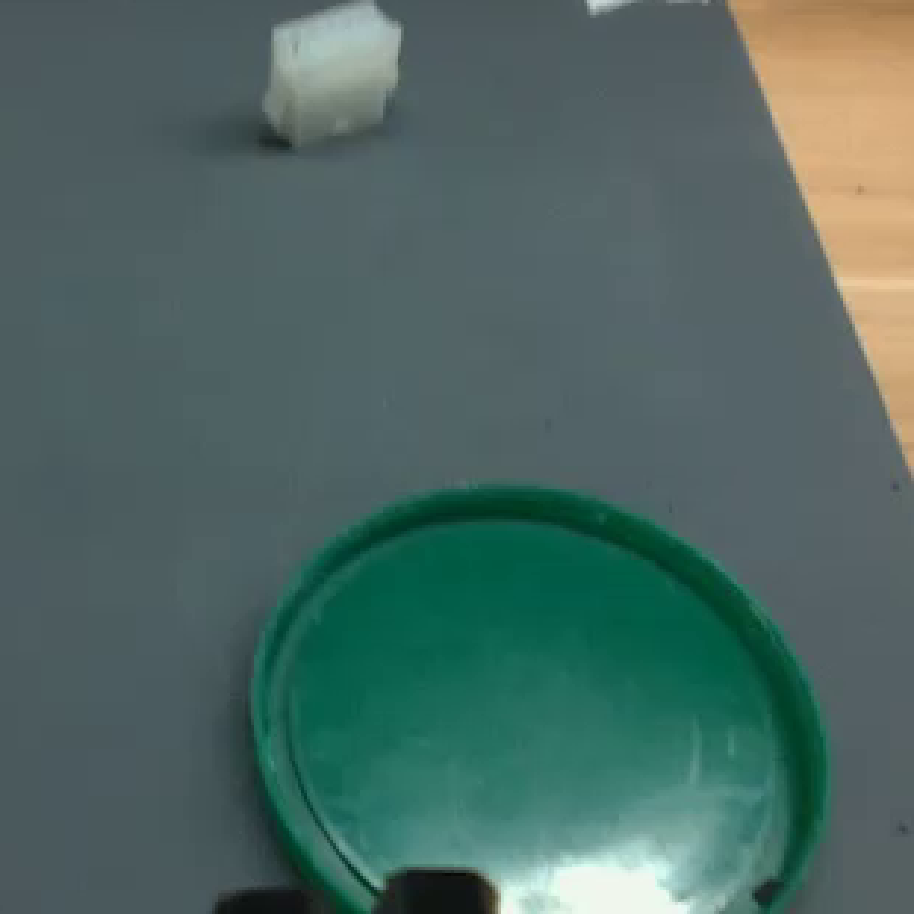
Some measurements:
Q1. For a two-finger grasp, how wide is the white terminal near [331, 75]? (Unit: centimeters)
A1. About 2.9cm.

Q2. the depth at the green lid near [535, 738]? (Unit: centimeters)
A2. About 27.5cm.

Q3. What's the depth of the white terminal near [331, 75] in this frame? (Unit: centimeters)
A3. About 36.5cm.

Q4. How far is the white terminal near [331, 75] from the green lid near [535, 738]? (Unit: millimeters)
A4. About 148mm.

